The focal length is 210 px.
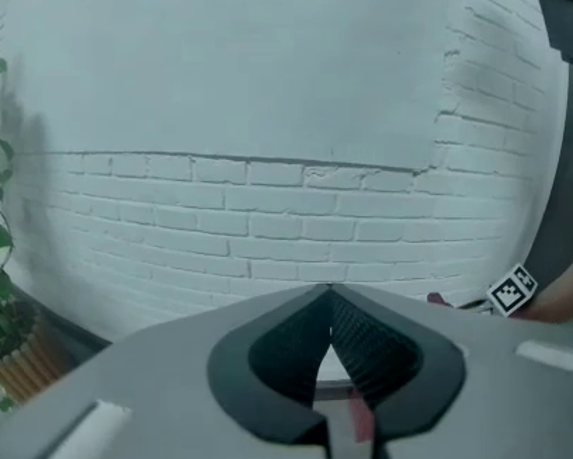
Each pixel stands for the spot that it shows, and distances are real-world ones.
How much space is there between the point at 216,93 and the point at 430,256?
2.106 ft

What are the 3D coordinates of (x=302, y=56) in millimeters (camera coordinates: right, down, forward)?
(14, -313, 311)

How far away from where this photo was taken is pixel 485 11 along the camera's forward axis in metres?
0.18

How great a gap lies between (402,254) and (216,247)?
1.521ft

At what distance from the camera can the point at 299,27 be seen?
0.929 ft

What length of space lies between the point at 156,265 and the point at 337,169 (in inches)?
21.80

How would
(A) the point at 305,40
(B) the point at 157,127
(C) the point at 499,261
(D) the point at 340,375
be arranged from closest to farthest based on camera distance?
(A) the point at 305,40, (B) the point at 157,127, (C) the point at 499,261, (D) the point at 340,375

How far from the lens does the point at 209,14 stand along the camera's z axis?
0.29 metres

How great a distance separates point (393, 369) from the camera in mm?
67

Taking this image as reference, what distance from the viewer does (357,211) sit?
1.484 feet

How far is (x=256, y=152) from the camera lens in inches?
16.19

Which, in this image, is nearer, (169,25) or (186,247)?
(169,25)

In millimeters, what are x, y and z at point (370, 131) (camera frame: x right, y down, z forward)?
(160, -192, 363)

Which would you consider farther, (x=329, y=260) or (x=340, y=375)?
(x=340, y=375)

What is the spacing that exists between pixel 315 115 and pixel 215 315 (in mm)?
379

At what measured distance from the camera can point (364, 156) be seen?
390 millimetres

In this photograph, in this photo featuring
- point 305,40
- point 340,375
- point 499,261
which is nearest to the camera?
point 305,40

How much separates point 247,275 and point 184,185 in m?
0.27

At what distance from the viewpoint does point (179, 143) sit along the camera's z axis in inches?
16.53

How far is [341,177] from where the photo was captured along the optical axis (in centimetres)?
41.9

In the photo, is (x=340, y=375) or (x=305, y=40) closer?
(x=305, y=40)

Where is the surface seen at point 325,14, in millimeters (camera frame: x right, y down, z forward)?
(48, -389, 264)

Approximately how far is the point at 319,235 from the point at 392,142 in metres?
0.26
